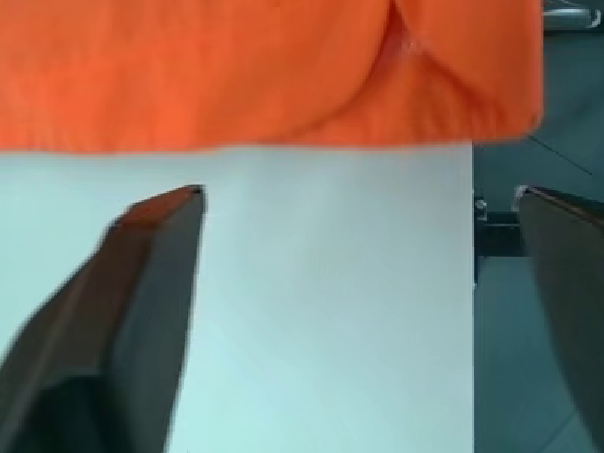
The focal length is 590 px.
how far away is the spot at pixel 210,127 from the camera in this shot 6.6in
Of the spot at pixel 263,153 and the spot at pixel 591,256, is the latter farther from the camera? nope
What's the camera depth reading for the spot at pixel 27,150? 6.9in
